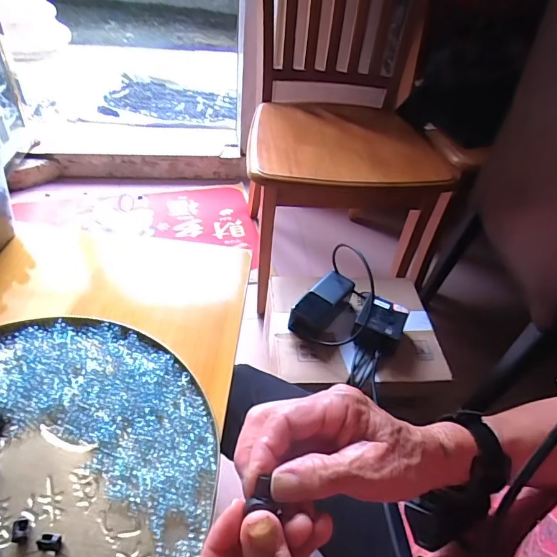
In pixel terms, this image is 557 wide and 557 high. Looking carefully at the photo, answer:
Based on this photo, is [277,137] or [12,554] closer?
[12,554]

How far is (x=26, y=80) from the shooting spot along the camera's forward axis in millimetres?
2014

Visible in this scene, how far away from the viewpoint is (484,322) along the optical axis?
1.066 m

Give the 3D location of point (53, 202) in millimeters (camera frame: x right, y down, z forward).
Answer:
(-756, -253, 1407)

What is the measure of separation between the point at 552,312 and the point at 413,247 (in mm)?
373

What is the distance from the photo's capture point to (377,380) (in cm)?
65.7

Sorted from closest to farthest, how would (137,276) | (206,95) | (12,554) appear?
1. (12,554)
2. (137,276)
3. (206,95)

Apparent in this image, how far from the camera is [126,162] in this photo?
58.95 inches

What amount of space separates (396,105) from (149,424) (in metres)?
1.068

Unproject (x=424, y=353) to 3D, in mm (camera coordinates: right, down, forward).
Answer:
(242, 124, 697)

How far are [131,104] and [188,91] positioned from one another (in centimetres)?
32.2

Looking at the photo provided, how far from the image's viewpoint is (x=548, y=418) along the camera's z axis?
13.08 inches

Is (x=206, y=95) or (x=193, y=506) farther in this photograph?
(x=206, y=95)

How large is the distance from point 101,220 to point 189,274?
33.9 cm

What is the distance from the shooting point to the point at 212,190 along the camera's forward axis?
5.054ft

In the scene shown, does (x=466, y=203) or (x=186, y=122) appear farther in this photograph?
(x=186, y=122)

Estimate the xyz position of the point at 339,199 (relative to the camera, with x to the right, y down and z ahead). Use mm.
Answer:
(128, -166, 888)

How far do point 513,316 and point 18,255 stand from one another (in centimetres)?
108.8

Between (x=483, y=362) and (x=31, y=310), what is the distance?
2.966 feet

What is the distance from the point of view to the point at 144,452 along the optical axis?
328 millimetres

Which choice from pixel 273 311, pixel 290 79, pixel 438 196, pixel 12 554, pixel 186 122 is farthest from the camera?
pixel 186 122

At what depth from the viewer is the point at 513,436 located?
311 millimetres

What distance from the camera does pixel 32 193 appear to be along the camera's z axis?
1.409 meters
